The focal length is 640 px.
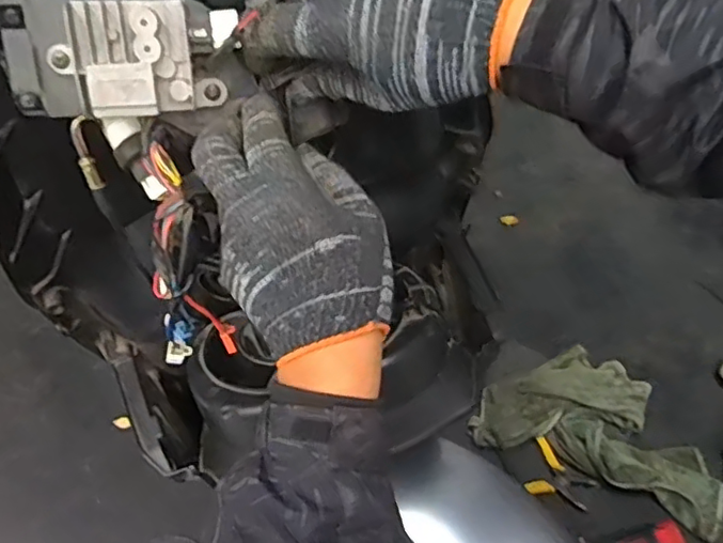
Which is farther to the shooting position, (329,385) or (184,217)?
(184,217)

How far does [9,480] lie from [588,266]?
1.086 metres

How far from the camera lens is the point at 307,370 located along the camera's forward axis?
34.3 cm

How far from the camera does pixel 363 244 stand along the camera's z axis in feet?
1.142

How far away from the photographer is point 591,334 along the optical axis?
1139 mm

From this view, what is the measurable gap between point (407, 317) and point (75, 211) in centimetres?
28.0

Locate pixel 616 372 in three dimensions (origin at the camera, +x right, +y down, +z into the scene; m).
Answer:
(0.413, 0.164, 1.033)

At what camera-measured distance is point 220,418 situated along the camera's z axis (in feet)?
1.602

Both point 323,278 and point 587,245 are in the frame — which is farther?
point 587,245

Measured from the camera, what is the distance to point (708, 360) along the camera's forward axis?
1.092m

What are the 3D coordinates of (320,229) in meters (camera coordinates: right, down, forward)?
(-0.021, -0.022, 0.335)

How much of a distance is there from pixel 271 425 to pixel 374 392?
0.195ft

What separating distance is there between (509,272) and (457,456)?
25.29 inches

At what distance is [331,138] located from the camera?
466 mm

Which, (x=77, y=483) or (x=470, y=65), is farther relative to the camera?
(x=77, y=483)

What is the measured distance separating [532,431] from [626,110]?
30.16 inches

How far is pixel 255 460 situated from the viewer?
1.118ft

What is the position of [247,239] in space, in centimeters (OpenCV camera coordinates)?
(-6.2, -1.7, 34.4)

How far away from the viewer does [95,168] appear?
42.7 centimetres

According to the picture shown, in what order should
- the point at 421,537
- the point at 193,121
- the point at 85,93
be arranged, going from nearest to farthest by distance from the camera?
the point at 85,93 → the point at 193,121 → the point at 421,537

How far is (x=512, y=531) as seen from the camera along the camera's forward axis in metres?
0.613

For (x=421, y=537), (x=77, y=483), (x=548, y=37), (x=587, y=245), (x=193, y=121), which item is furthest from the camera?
(x=587, y=245)

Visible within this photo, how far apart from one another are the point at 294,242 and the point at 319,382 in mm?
76
